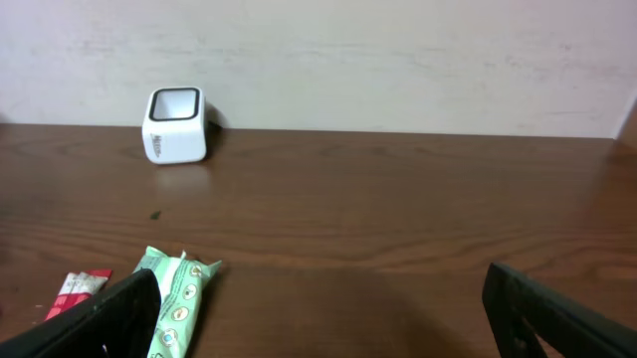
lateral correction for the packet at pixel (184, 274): Left.
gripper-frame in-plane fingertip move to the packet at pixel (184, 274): 4.4 inches to the left; 4.6 inches down.
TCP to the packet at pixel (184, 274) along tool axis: 5.6 inches.
